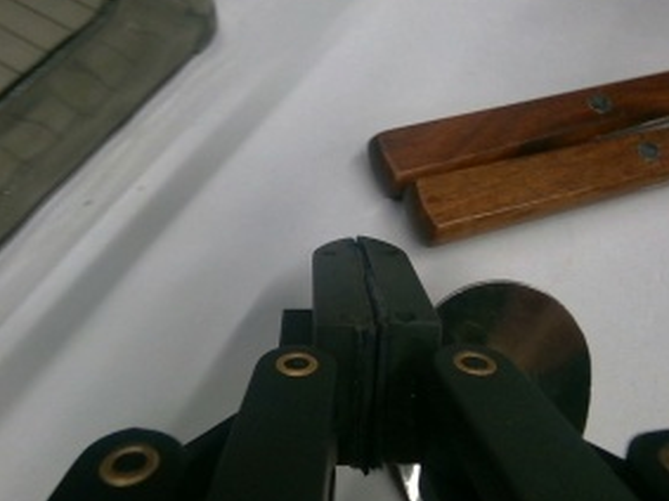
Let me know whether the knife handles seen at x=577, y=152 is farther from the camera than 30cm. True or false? False.
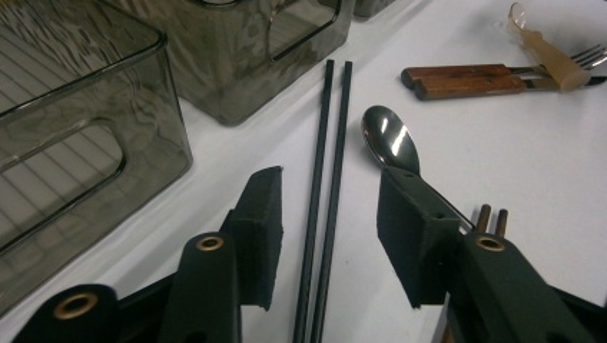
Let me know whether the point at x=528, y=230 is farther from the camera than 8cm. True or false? True.
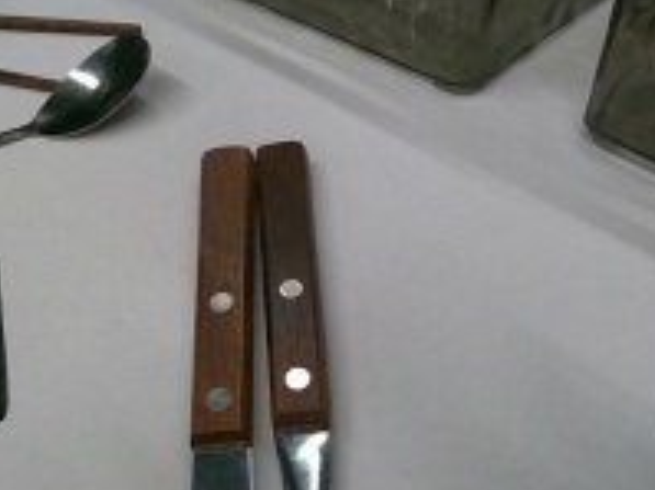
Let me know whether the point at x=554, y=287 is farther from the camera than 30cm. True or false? False.
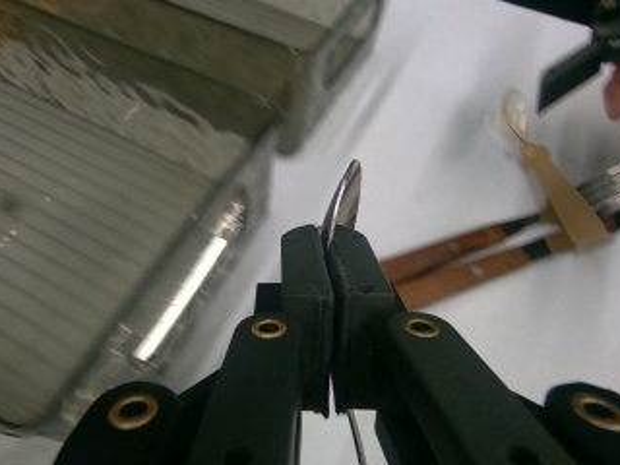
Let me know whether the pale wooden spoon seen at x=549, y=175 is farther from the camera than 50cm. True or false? False.
